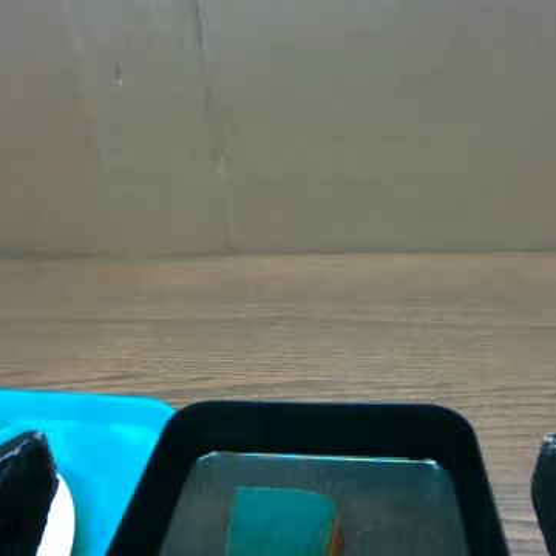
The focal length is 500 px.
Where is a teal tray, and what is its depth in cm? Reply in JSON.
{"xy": [101, 430], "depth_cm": 36.7}
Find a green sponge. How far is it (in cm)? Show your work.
Location: (283, 518)
Edge pixels: (230, 521), (335, 521)
Apparent span = 335 - 230 = 105 px
True span ≈ 5.4 cm
Depth = focal length * true span / apparent span = 500 * 5.4 / 105 = 25.7 cm
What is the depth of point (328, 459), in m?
0.324
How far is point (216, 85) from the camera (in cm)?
55.1
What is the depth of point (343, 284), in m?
0.554
